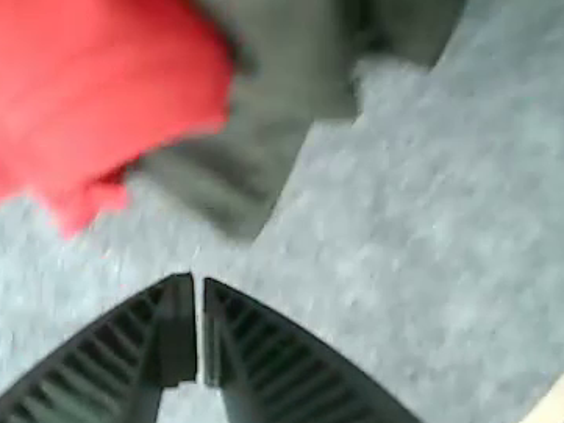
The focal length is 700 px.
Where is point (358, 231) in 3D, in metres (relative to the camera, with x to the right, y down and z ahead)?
(0.025, 0.007, 0.234)

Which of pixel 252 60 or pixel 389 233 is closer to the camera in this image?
pixel 252 60

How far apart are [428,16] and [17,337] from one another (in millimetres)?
194

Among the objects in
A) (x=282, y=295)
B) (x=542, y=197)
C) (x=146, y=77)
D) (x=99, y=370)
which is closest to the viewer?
(x=99, y=370)

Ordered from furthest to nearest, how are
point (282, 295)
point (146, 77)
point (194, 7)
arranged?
1. point (282, 295)
2. point (194, 7)
3. point (146, 77)

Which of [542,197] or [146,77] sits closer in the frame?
[146,77]

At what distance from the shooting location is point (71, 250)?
259 mm

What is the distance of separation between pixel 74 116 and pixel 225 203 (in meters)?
0.077

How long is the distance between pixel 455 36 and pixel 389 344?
0.102 meters

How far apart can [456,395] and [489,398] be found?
0.010 meters

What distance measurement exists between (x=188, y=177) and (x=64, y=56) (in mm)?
80

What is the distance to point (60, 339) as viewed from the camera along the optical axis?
0.269 metres

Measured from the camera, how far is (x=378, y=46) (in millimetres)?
209

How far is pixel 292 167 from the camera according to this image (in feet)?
0.758

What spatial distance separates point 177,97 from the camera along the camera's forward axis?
6.55 inches

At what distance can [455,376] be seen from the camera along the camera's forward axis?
240mm

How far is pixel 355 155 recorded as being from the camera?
0.748 ft

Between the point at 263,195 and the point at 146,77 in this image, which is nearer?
the point at 146,77

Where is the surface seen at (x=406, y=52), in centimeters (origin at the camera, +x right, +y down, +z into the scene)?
(3.6, -4.6, 20.3)

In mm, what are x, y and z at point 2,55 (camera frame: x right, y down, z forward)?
(-63, -35, 154)

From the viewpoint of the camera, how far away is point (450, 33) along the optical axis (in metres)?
0.209

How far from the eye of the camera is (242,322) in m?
0.118
